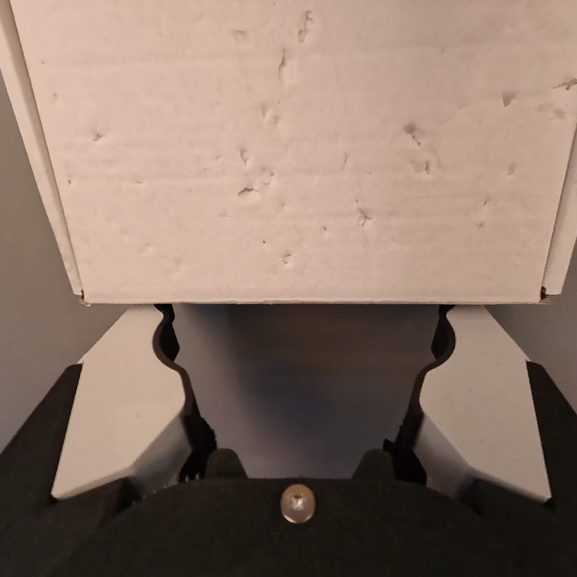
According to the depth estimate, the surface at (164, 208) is 92 mm from the camera.
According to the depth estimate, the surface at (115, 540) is 47 mm from the camera.
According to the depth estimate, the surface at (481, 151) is 77 mm from the camera.
